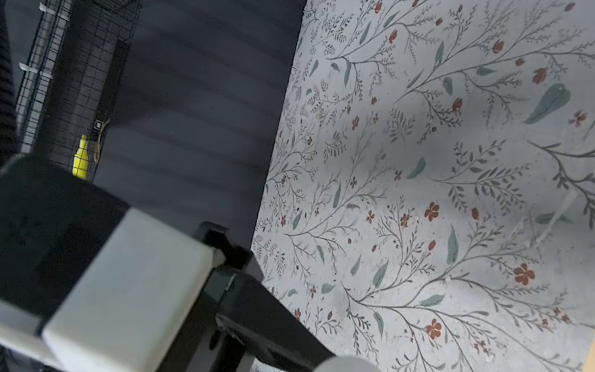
The actual distance between pixel (149, 85) and pixel (213, 21) is close to 16.9 cm.
Pixel (264, 3) has a depth from the camera of 83.8 cm.
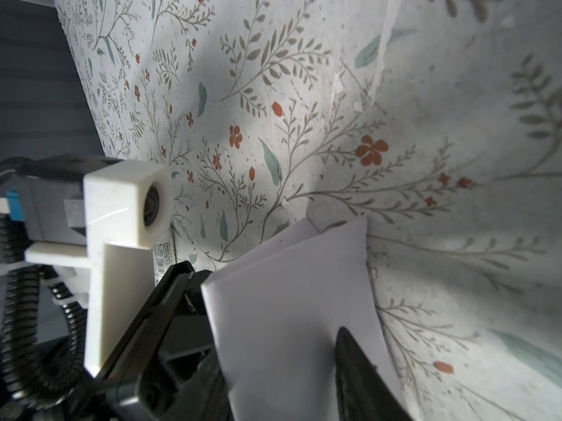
The actual distance between pixel (502, 169) and pixel (78, 135) is close to 71.0 cm.
Pixel (184, 211) has a depth from the camera of 28.0 cm.
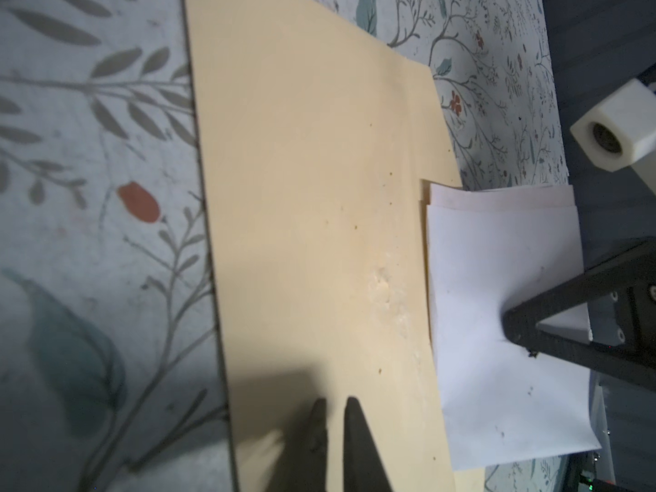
The actual distance between pixel (218, 440) and pixel (124, 296) is close to 4.0 cm.
Pixel (300, 387) has a depth from the camera of 9.6 cm.
